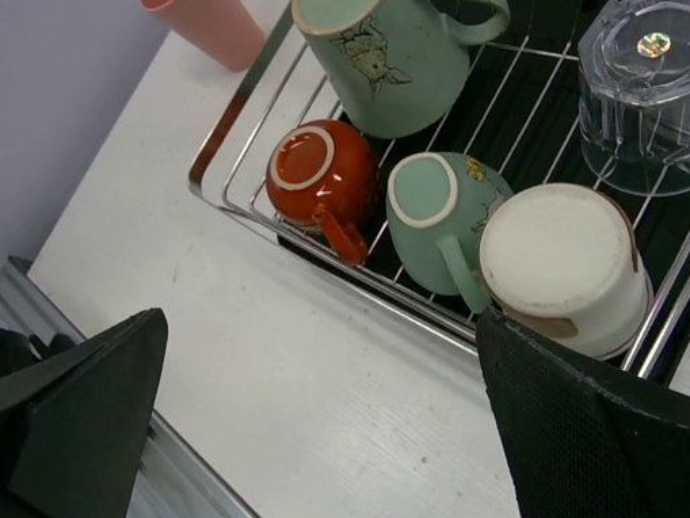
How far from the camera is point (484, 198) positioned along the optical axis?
311mm

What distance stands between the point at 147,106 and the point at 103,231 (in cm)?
17.6

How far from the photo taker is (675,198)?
0.33m

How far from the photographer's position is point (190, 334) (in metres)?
0.53

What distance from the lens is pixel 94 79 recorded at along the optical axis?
0.71m

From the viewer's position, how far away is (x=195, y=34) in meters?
0.55

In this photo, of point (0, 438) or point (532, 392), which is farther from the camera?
point (532, 392)

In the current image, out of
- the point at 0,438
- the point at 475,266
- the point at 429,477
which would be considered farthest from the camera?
the point at 429,477

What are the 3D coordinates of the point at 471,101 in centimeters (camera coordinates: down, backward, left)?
(-12.7, -42.7, -10.1)

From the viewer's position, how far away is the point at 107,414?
0.11 metres

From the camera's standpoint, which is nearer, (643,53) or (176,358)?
(643,53)

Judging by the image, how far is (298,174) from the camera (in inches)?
14.24

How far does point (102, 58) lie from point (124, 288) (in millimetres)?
336

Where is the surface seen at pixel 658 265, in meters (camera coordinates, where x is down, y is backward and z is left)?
(0.004, -0.324, -0.187)

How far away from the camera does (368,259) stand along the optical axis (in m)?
0.41

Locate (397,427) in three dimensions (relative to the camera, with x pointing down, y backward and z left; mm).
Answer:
(124, -399, -39)

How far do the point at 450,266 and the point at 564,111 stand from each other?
0.17 meters

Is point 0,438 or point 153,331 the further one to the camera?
point 153,331

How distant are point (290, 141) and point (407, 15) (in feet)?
0.37

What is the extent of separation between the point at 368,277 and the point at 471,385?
0.361ft

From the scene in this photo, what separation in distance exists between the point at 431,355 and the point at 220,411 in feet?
0.67

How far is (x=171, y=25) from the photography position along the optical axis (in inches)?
21.14

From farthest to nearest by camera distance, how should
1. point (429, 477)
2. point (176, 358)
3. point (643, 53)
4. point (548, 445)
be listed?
point (176, 358), point (429, 477), point (643, 53), point (548, 445)
